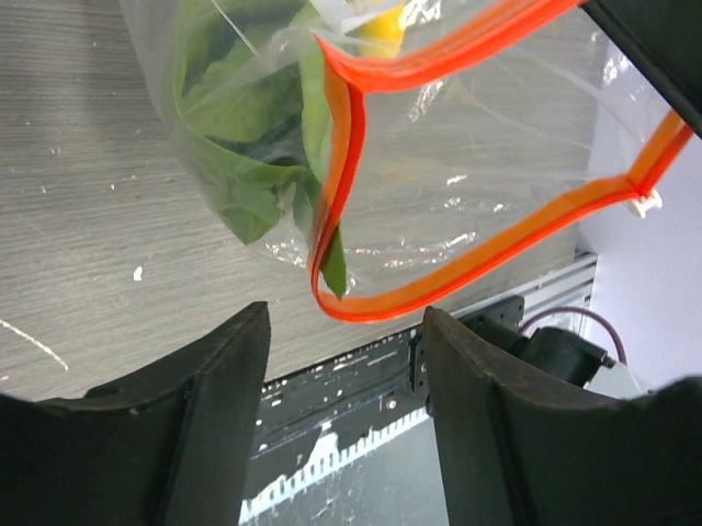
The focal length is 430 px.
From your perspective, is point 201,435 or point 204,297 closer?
point 201,435

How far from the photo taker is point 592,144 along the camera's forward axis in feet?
1.93

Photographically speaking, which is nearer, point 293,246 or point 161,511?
point 161,511

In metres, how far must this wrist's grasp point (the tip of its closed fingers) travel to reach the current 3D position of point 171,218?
0.18

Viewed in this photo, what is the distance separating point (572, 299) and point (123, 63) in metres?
0.66

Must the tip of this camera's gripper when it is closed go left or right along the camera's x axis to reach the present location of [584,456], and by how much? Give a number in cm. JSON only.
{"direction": "right", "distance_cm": 3.1}

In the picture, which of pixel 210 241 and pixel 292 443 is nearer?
pixel 210 241

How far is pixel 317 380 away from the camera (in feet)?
1.30

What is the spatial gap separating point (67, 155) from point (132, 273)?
7.9cm

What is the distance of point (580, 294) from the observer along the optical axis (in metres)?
0.69

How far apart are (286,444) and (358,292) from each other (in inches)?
6.04

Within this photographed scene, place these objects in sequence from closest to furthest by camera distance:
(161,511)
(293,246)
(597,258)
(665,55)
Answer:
(161,511)
(665,55)
(293,246)
(597,258)

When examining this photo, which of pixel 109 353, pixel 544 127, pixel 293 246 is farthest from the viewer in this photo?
pixel 544 127

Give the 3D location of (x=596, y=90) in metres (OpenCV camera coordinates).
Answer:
(0.314, -0.224, 0.546)

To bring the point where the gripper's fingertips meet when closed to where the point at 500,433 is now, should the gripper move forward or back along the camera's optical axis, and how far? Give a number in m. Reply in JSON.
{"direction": "back", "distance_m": 0.076}

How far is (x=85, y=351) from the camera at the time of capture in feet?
0.89

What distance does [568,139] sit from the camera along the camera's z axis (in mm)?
549

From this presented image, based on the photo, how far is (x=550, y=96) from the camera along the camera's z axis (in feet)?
1.64

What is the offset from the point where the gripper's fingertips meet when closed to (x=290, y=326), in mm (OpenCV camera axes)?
(-49, 34, 212)

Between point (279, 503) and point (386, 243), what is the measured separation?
0.27 m

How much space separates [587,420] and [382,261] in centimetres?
36.0

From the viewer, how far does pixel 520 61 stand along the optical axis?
1.490 ft

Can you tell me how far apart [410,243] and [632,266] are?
0.43 meters

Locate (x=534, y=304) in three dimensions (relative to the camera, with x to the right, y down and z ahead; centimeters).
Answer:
(25.7, 5.5, 60.2)

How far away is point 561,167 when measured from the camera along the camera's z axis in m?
0.55

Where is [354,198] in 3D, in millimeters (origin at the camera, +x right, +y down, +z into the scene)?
(3, -56, 368)

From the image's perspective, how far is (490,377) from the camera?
0.09m
